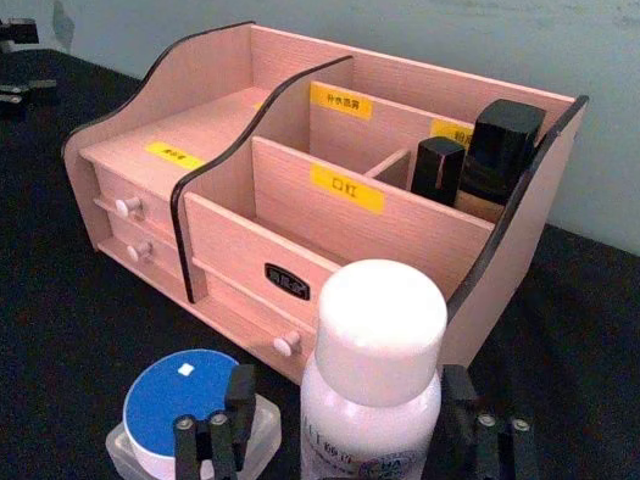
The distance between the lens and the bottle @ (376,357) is 4.7 inches.
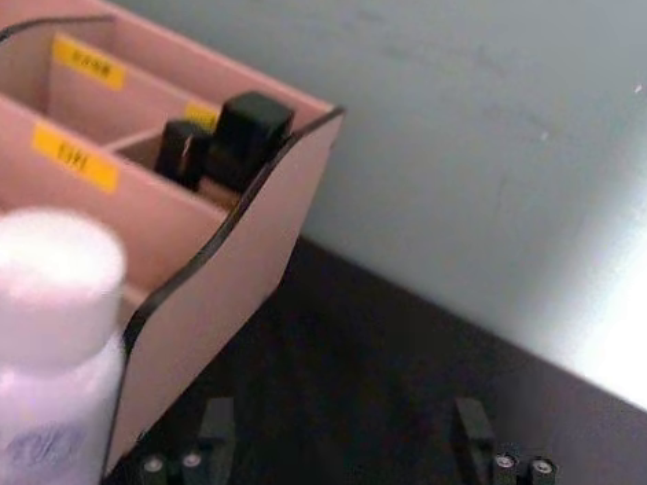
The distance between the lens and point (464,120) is 15.7 inches.
